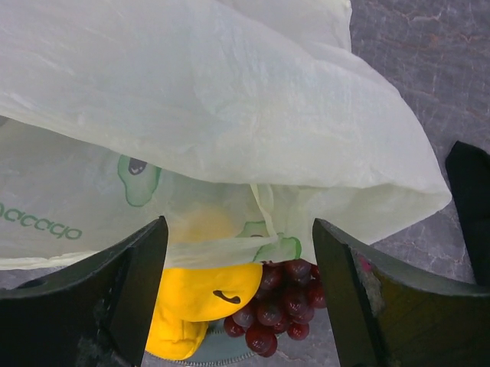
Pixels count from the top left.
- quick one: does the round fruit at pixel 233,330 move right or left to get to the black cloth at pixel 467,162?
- Right.
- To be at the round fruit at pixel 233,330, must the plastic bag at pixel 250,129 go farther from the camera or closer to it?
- Farther.
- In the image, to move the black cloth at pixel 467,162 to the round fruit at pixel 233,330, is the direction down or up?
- Down.
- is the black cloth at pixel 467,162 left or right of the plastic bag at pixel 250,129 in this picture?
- Right.
